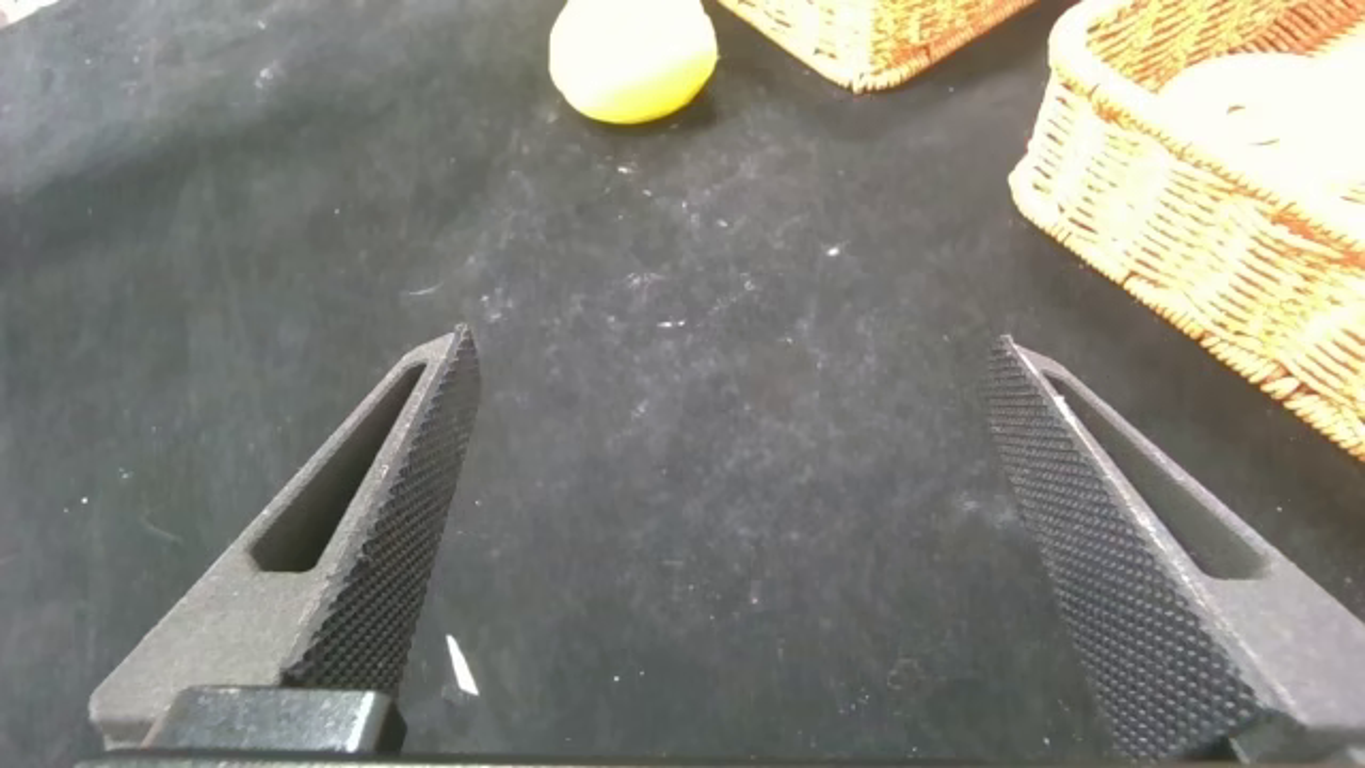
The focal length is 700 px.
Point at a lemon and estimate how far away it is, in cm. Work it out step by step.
Position in the image: (634, 56)
Endpoints: (549, 62), (715, 62)
Size in pixels = 715 - 549 = 166 px
Real size ≈ 8.2 cm
Distance from the camera = focal length * real size / size in pixels = 700 * 8.2 / 166 = 34.6 cm
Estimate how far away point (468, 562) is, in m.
0.252
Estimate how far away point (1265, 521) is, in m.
0.208
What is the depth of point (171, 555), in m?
0.275
